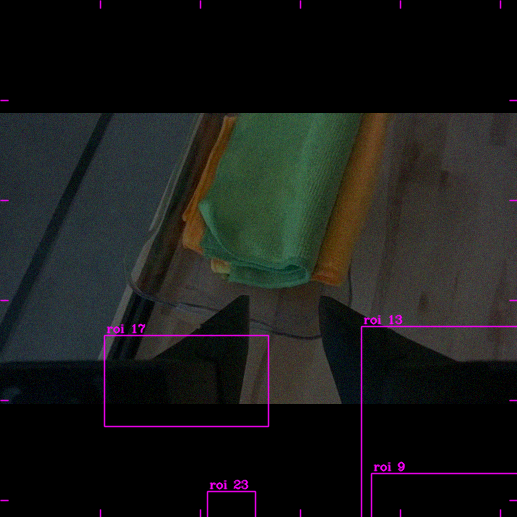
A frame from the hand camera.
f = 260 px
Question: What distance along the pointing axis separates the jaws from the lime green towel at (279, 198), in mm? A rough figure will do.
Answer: 147 millimetres

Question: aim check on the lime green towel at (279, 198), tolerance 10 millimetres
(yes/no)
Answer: No

